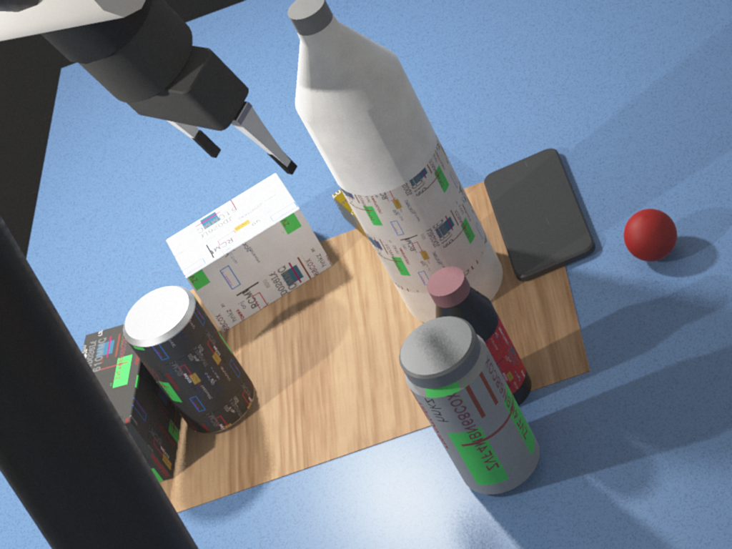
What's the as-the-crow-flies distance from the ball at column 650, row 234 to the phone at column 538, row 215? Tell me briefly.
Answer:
Around 0.14 m, point to point.
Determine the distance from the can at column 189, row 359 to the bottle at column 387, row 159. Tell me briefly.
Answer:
Estimated: 0.24 m.
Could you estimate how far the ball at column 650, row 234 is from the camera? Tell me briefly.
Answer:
Close to 1.41 m.
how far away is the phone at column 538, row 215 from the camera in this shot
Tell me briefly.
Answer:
Estimated at 1.52 m.
